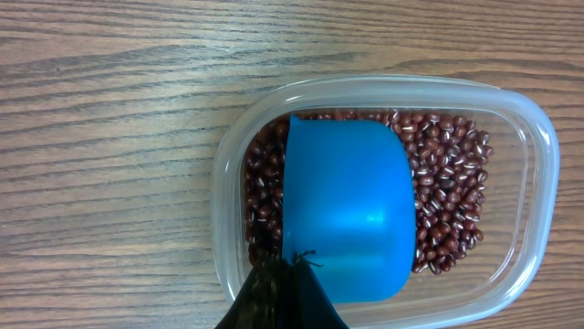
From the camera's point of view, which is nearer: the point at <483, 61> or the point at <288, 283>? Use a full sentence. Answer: Of the point at <483, 61> and the point at <288, 283>, nearest the camera position is the point at <288, 283>.
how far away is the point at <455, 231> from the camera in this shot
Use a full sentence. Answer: Measured from the camera, the point at <455, 231> is 17 cm away.
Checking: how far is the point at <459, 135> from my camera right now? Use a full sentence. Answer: Measured from the camera, the point at <459, 135> is 16 cm away.
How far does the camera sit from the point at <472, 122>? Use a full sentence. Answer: The point at <472, 122> appears at a camera distance of 16 cm.
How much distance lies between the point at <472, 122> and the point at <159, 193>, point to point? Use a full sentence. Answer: The distance of the point at <472, 122> from the point at <159, 193> is about 18 cm.
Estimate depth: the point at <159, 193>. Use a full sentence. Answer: The point at <159, 193> has a depth from the camera of 18 cm.
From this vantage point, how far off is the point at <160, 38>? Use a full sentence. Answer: The distance between the lens and the point at <160, 38> is 17 cm.
